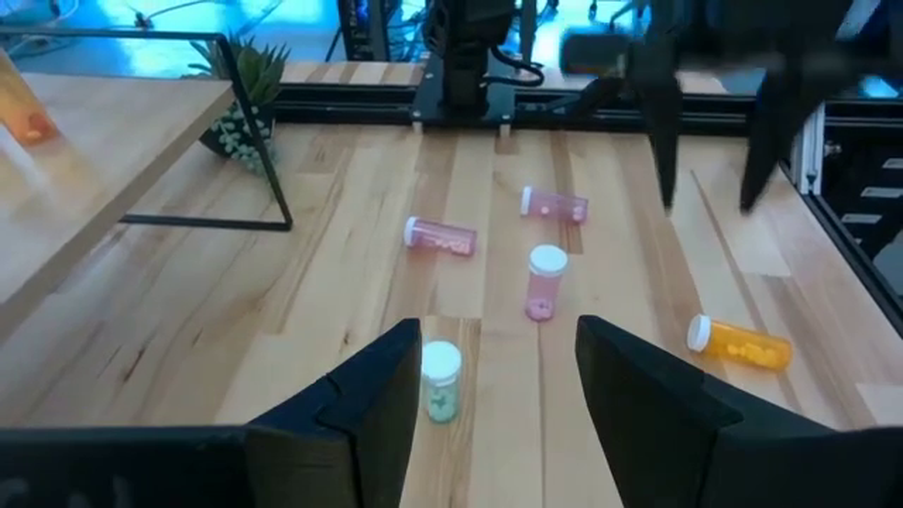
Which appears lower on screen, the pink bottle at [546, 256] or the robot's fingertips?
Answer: the robot's fingertips
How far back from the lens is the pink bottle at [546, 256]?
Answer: 12.8 inches
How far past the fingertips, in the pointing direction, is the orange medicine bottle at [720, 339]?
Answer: 7.5 inches
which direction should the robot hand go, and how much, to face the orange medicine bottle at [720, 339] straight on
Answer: right by 7.1 inches, down by 4.4 inches
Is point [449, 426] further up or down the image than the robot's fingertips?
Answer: down
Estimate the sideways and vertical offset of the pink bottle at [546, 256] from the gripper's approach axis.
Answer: right by 2.1 inches, down by 2.1 inches
